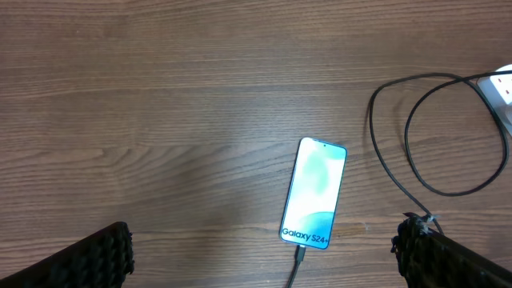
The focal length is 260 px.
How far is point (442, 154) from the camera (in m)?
0.43
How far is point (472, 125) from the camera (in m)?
0.44
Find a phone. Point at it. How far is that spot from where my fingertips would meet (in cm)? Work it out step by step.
Where the fingertips would meet: at (254, 236), depth: about 9.5 cm
Phone: at (310, 209), depth: about 38.9 cm
Forward = object depth - fingertip depth = 38.9 - 9.5 = 29.4 cm
Right of the fingertips: about 8.1 cm
Down from the fingertips: about 6.3 cm
Straight-line distance = sqrt(forward^2 + right^2 + down^2) = sqrt(29.4^2 + 8.1^2 + 6.3^2) = 31.1 cm
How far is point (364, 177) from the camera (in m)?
0.41
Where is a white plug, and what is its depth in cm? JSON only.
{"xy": [494, 85], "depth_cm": 42.0}
